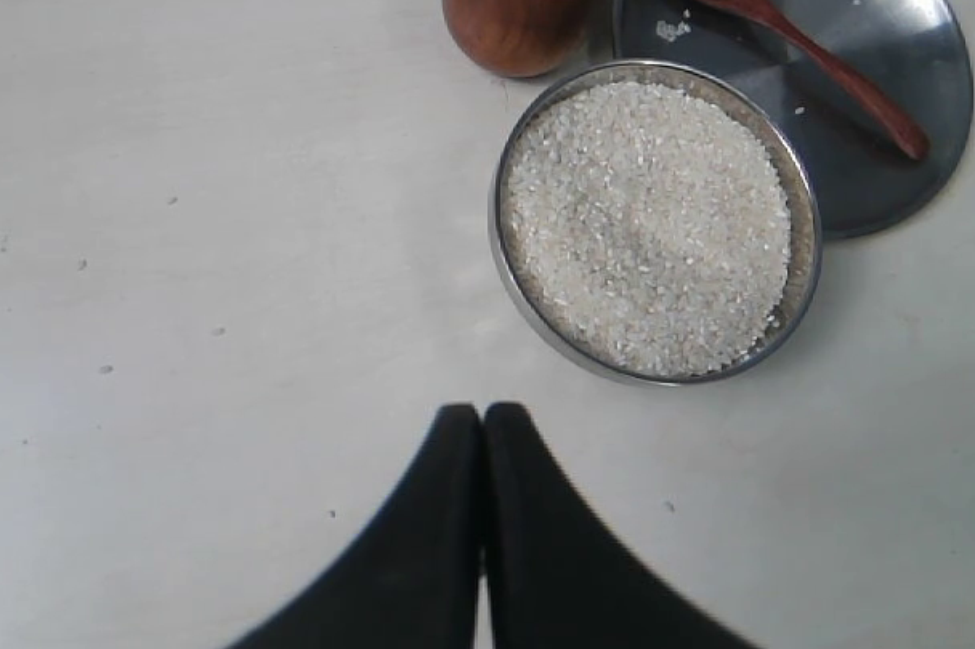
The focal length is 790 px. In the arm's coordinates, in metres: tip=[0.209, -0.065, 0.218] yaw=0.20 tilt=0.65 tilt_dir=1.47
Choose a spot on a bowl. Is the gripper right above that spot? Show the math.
Bowl: at (801, 278)
Going straight down, the gripper lands at: (359, 461)
Offset right in the picture ≈ 0.172 m
Offset up in the picture ≈ 0.072 m
Picture right, in the arm's axes = (cos(yaw), sin(yaw)) = (cos(0.20), sin(0.20)) = (0.980, 0.199)
Picture up, in the arm's axes = (-sin(yaw), cos(yaw)) = (-0.199, 0.980)
Move = offset right × picture right + offset up × picture up = 0.172 × (0.980, 0.199) + 0.072 × (-0.199, 0.980) = (0.154, 0.105) m
Target = tip + move = (0.209, -0.065) + (0.154, 0.105) = (0.363, 0.040) m
Distance to move = √(0.154² + 0.105²) = 0.186 m
Lined up (within 0.02 m)? 0.186 ≥ 0.02, so no
